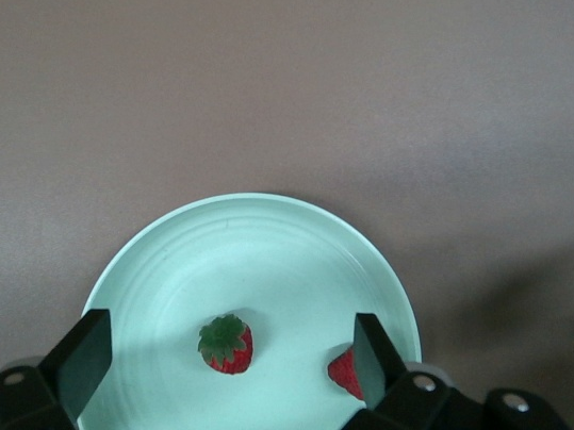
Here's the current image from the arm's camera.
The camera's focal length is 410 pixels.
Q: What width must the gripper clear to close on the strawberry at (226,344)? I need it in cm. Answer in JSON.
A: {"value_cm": 3.0}
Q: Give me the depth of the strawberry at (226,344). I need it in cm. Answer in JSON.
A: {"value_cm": 23.1}
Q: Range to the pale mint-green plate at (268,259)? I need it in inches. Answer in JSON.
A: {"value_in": 10.2}
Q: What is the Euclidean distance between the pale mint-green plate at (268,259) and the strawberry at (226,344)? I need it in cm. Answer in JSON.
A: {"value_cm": 5.7}
